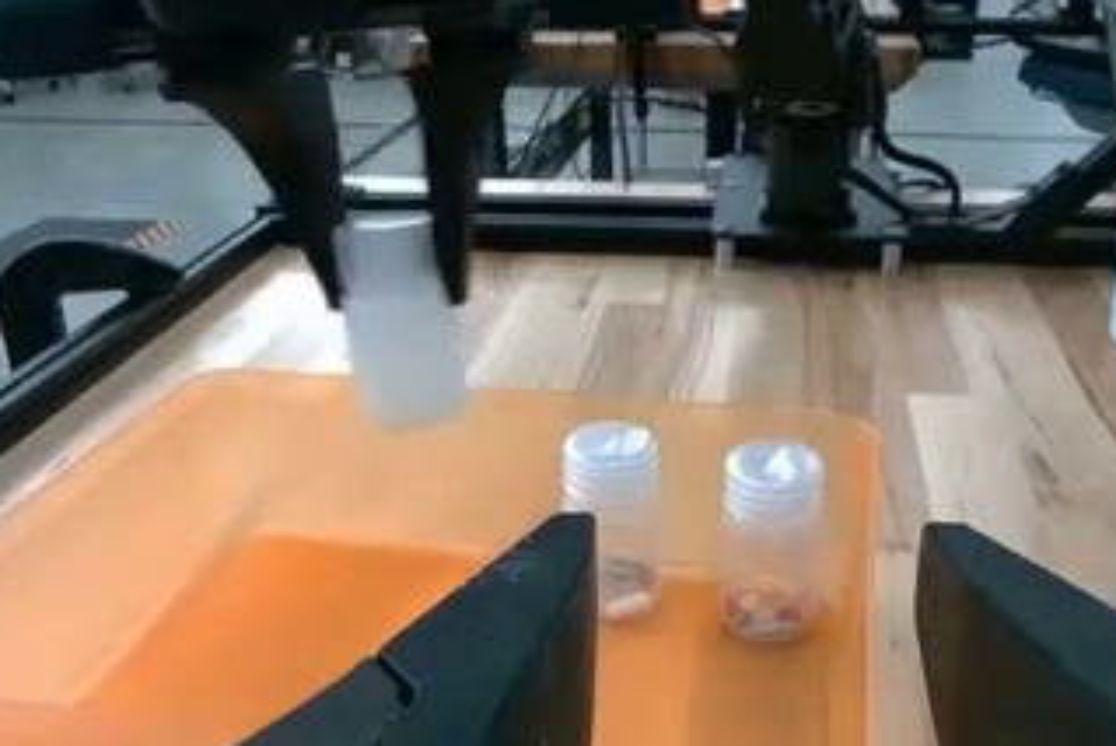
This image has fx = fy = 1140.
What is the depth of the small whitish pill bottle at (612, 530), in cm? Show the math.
True size ≈ 6.8 cm
Opposite edges: (612, 422), (612, 618)
Size in pixels = 618 - 422 = 196 px
Depth = focal length * true size / size in pixels = 1140 * 6.8 / 196 = 39.6 cm
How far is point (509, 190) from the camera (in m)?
0.833
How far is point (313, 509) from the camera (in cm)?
44.4
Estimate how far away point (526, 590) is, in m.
0.089
